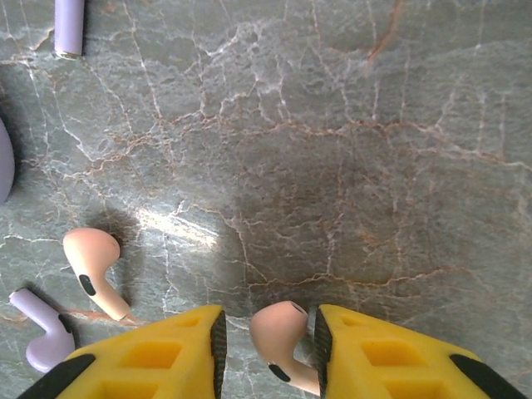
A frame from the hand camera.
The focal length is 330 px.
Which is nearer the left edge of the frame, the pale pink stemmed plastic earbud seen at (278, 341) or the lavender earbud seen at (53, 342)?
the lavender earbud
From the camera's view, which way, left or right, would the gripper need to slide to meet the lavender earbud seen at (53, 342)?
left
